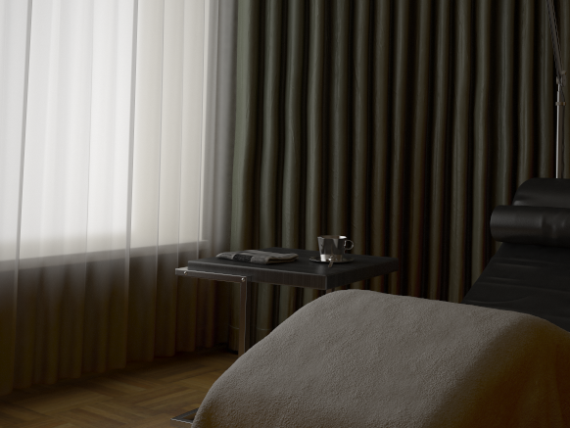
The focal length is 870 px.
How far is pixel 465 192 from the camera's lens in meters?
3.85

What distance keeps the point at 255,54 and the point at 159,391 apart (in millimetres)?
1419

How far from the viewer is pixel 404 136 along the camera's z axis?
153 inches

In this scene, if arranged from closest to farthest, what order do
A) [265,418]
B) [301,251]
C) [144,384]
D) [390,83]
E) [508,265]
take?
1. [265,418]
2. [508,265]
3. [301,251]
4. [144,384]
5. [390,83]

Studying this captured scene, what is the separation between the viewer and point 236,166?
149 inches

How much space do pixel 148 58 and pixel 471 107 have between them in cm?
146

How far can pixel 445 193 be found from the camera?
3.93 meters

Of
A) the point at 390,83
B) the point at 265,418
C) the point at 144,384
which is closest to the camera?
the point at 265,418

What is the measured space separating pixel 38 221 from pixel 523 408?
6.18ft

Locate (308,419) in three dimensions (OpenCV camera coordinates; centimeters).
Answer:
(5, 42, 185)

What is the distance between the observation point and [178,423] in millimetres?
2869

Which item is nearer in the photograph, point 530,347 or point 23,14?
point 530,347

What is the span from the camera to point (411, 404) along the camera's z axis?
176 cm

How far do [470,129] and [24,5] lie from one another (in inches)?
78.0

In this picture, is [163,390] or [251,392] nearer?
[251,392]

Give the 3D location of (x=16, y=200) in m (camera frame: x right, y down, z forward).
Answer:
(-0.91, -0.05, 3.05)

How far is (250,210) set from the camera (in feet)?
12.4

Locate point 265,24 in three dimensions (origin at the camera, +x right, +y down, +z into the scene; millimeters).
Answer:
(-85, -817, 3709)

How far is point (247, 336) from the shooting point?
2.73m

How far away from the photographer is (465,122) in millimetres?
3820

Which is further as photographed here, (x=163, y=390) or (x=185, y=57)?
(x=185, y=57)

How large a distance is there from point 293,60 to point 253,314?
112 cm

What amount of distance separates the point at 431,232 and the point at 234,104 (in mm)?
1051
